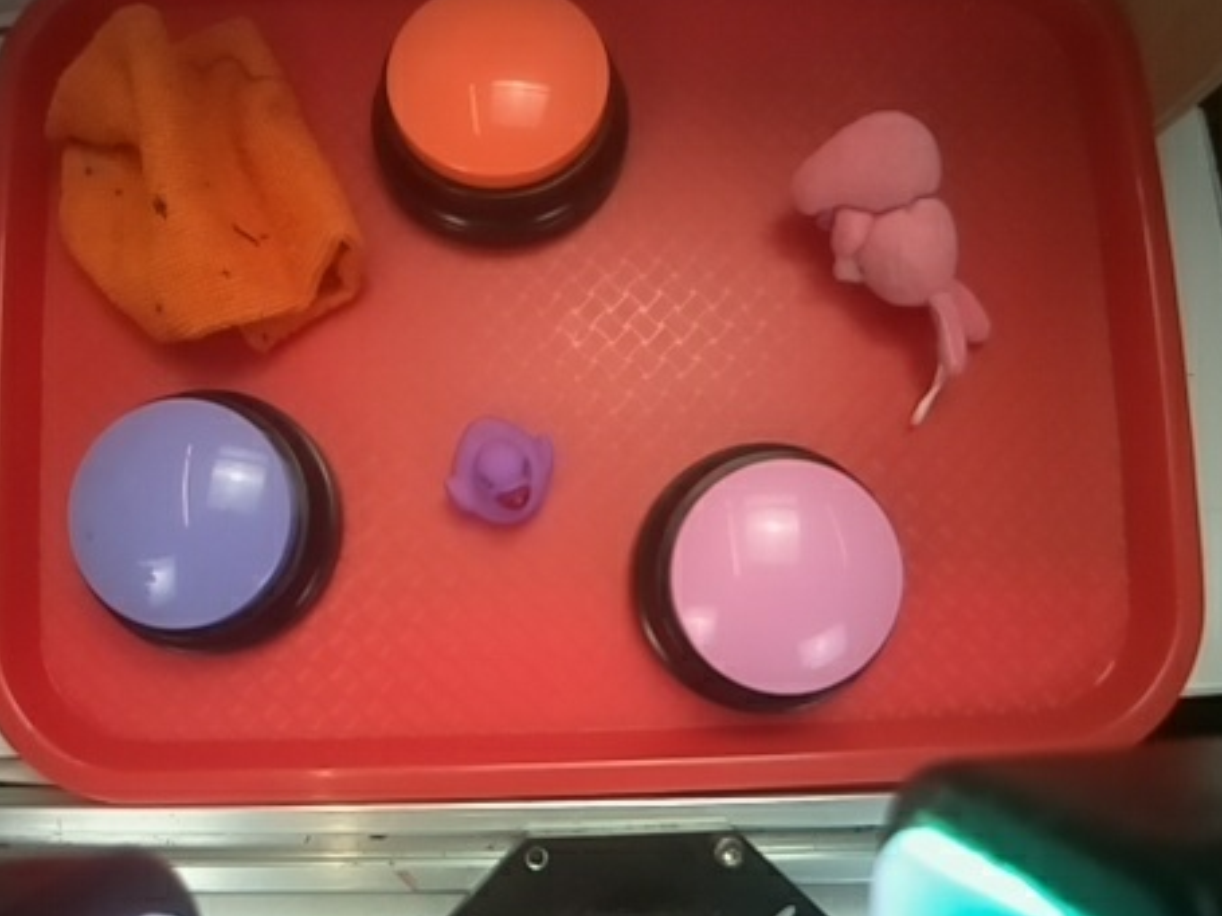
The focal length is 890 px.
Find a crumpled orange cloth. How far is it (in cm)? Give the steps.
Pixel: (192, 175)
Opposite edges: (104, 25), (269, 345)
Span in the image = sqrt((269 - 104)^2 + (345 - 25)^2) = 360 px
Actual span ≈ 11.3 cm
Distance from the camera = focal length * actual span / span in the image = 890 * 11.3 / 360 = 27.9 cm
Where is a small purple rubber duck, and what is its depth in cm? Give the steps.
Pixel: (503, 468)
Opposite edges: (455, 459), (547, 489)
Span in the image = sqrt((547 - 455)^2 + (489 - 459)^2) = 97 px
Actual span ≈ 3.1 cm
Distance from the camera = focal length * actual span / span in the image = 890 * 3.1 / 97 = 28.4 cm
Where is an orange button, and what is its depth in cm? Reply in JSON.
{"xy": [503, 98], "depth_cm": 27.4}
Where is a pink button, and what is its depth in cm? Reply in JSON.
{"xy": [772, 576], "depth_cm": 26.8}
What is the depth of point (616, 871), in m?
0.279
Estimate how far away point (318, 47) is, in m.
0.309
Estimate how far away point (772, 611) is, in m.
0.268
